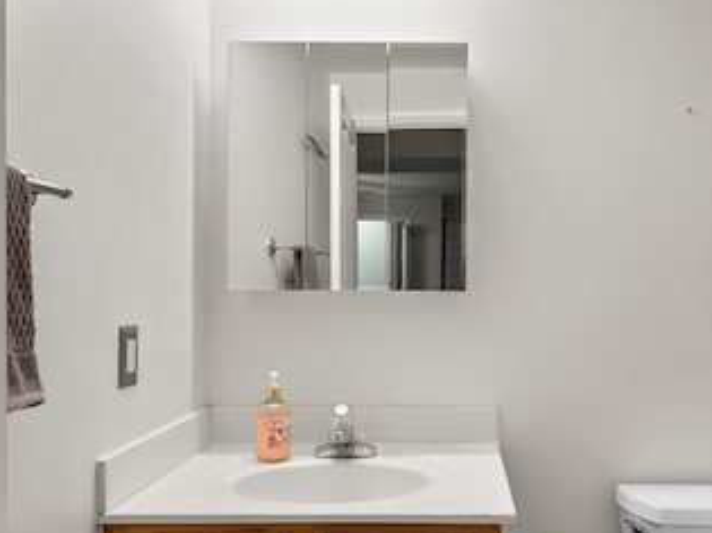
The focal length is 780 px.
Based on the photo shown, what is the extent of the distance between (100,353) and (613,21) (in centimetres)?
147

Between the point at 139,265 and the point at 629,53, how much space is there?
51.8 inches

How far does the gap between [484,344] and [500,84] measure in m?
0.68

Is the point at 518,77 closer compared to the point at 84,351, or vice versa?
the point at 84,351

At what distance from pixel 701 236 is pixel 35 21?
5.13 feet

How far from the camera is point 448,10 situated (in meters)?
2.05

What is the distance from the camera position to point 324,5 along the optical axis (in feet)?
6.87

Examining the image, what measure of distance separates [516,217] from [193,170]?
2.74 feet

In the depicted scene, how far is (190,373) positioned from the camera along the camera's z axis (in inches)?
79.1

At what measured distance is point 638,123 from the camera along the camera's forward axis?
6.48 feet

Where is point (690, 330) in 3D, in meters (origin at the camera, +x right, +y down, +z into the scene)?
(0.87, 0.17, 1.94)

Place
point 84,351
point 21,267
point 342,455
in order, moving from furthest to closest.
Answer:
point 342,455, point 84,351, point 21,267

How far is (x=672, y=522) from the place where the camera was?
1713 millimetres

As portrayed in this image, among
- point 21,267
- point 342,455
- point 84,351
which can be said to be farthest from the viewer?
point 342,455

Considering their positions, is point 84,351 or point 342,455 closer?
point 84,351

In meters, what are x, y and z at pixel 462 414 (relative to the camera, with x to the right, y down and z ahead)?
(0.28, 0.38, 2.00)

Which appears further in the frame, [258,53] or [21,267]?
[258,53]

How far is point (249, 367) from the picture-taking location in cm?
210

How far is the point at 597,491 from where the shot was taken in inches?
77.1

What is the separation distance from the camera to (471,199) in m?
2.04

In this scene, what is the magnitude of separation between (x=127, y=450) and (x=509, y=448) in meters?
0.94

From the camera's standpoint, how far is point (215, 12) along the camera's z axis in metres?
2.14

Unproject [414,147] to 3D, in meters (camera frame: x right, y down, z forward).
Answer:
(0.15, -0.30, 1.97)
